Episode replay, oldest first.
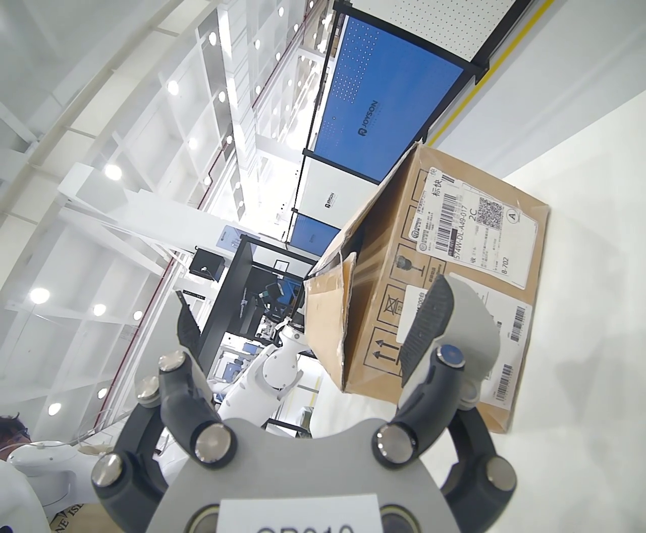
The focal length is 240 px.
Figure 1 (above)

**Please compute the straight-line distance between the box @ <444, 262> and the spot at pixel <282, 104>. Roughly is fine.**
289 inches

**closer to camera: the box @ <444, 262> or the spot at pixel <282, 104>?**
the box @ <444, 262>

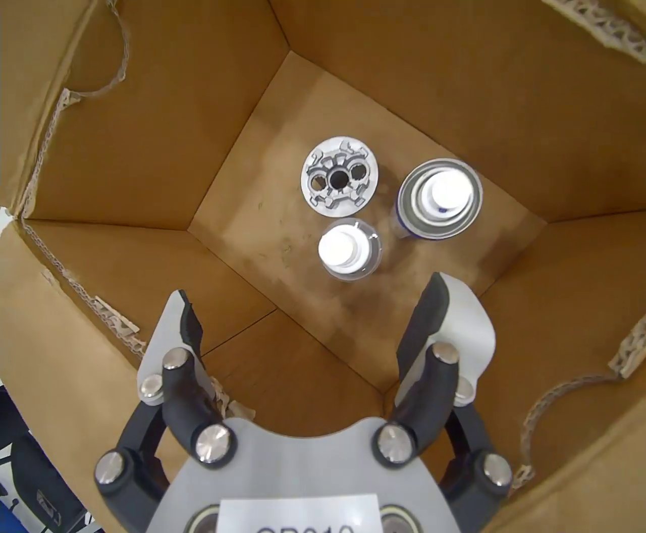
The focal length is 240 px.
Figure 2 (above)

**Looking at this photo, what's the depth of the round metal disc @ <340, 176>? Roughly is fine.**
7 inches

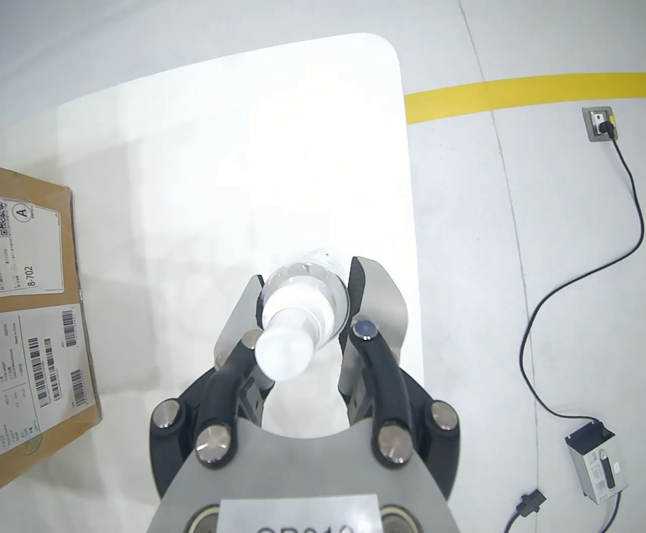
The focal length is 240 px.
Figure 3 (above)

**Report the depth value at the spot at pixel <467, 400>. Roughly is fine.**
28 inches

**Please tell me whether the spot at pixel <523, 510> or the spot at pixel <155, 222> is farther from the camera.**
the spot at pixel <523, 510>

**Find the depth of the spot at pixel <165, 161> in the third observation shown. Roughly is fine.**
8 inches

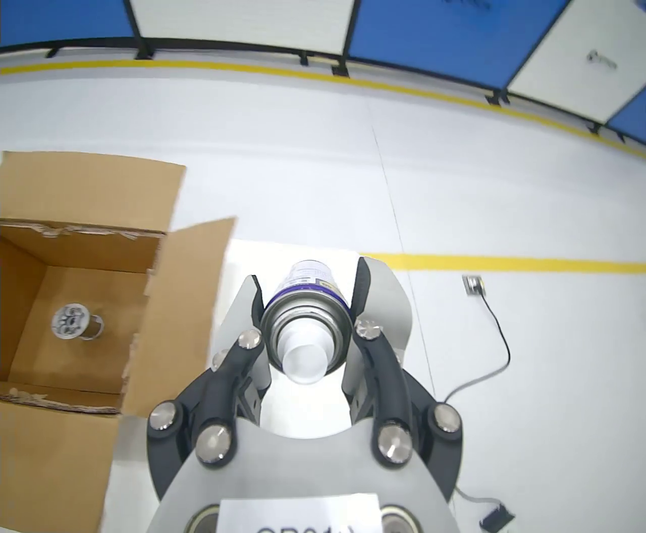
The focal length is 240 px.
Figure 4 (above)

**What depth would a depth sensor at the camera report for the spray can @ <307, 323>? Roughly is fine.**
4 inches

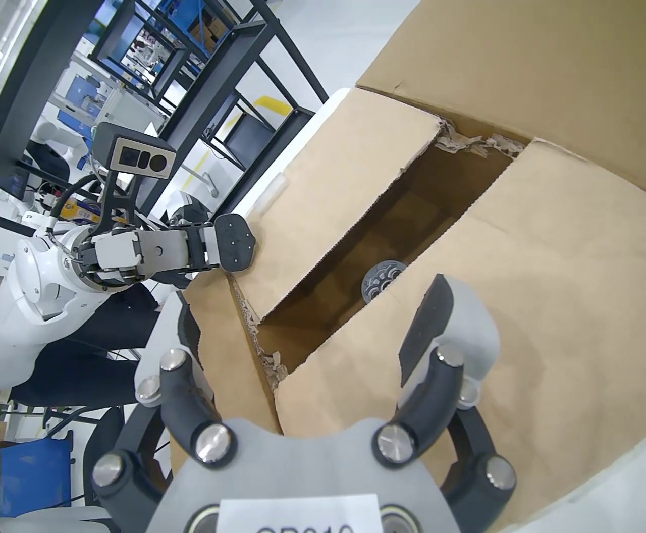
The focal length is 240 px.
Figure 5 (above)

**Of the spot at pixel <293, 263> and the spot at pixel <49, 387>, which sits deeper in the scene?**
the spot at pixel <49, 387>

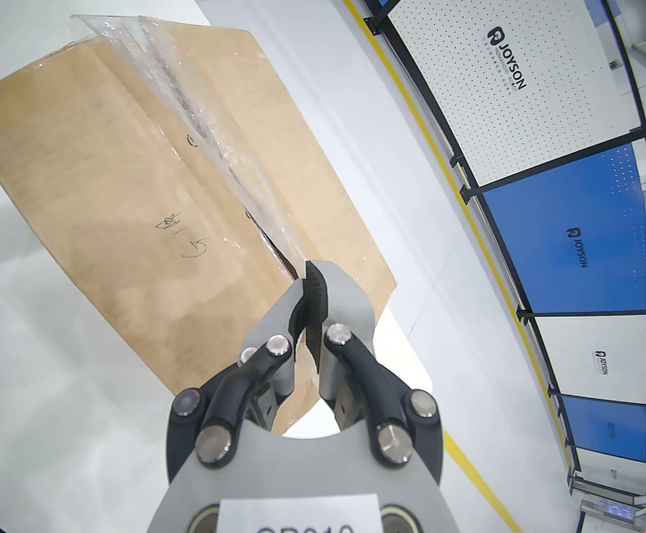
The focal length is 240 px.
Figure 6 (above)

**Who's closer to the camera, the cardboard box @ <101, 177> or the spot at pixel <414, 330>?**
the cardboard box @ <101, 177>

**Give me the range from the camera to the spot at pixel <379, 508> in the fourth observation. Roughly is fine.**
2 inches

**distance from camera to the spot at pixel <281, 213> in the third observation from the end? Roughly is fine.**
49 inches

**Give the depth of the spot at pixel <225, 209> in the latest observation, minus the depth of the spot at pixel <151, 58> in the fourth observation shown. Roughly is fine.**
-56 inches

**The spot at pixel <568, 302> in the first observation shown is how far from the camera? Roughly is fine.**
8 inches

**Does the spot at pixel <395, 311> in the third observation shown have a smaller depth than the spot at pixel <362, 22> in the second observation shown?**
yes

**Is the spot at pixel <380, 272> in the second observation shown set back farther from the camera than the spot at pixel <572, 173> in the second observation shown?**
yes

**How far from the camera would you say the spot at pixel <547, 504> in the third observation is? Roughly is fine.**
28 inches

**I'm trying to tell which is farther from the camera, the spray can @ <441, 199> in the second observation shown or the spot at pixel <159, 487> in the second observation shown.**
the spray can @ <441, 199> in the second observation shown

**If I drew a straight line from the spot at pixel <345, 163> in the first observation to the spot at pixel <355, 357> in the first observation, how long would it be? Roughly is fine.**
121 inches

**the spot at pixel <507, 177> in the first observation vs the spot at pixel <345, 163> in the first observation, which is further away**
the spot at pixel <345, 163> in the first observation

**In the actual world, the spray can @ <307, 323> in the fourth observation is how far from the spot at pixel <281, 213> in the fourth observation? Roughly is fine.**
48 inches

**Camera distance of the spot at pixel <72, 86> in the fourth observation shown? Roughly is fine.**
56 inches

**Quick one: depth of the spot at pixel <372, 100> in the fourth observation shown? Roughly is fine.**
70 inches

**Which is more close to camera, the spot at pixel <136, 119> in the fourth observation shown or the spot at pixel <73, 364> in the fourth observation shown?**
the spot at pixel <73, 364> in the fourth observation shown

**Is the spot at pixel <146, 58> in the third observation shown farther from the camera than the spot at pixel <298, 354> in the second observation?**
yes

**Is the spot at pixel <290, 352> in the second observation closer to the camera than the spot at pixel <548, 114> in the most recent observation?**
yes

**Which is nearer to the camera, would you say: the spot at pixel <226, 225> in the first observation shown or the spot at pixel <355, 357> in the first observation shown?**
the spot at pixel <355, 357> in the first observation shown

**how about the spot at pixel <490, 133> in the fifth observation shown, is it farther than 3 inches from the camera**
yes

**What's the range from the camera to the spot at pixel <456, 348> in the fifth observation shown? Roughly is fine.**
3 inches

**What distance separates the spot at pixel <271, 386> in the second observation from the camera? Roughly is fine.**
7 inches

